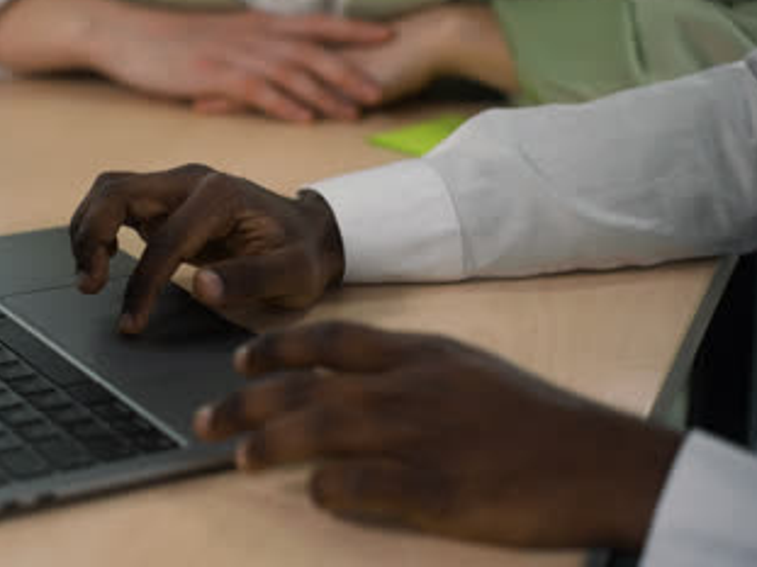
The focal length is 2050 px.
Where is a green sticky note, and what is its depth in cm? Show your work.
Location: (419, 135)
Opposite edges: (371, 142), (468, 118)
Size in the image = √((468 − 371)² + (142 − 118)²) = 100 px
Physical size ≈ 7.3 cm
Distance = focal length × physical size ÷ size in the image = 2050 × 7.3 ÷ 100 = 149.7 cm
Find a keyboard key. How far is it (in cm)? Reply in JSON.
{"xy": [35, 351], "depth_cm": 108.4}
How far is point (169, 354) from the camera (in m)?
1.09
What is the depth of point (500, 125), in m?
1.27
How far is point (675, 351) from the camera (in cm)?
111.9
